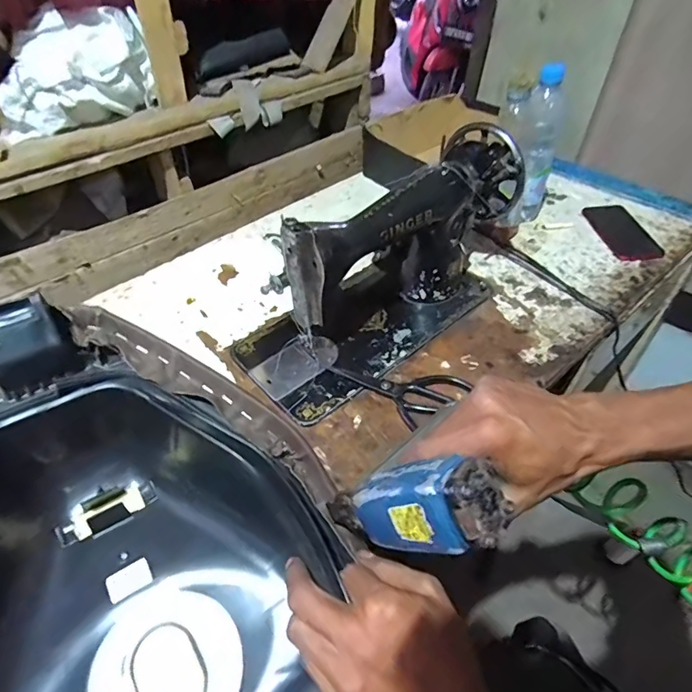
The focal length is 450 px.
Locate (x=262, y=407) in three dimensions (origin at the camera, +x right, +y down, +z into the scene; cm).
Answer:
(-6.8, 4.9, 36.8)

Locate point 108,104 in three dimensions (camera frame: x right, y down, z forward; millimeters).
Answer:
(-400, -407, 767)

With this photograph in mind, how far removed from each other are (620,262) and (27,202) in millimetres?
1007

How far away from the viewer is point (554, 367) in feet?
1.928

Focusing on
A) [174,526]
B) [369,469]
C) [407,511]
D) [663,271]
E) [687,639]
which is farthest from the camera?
[687,639]

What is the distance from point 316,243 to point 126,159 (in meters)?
0.498

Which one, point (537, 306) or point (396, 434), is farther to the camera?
point (537, 306)

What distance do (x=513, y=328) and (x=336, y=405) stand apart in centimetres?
27.8

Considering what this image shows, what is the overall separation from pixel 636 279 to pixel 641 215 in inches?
7.51

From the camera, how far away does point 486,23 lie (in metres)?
1.056

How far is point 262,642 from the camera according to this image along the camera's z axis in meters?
0.341

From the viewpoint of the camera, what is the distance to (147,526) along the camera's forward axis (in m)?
0.382

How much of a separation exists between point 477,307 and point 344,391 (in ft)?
0.805

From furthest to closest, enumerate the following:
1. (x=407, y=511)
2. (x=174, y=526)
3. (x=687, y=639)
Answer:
(x=687, y=639), (x=174, y=526), (x=407, y=511)

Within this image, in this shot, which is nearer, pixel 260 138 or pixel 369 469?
pixel 369 469

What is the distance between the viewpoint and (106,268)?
0.841 metres

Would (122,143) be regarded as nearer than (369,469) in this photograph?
No

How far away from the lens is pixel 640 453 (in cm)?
31.4

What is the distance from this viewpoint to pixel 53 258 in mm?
791

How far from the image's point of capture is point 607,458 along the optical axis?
1.028 feet

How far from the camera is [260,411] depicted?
1.203ft

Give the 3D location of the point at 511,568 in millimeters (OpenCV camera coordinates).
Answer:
(394, 529, 1083)

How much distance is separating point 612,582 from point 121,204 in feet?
4.492
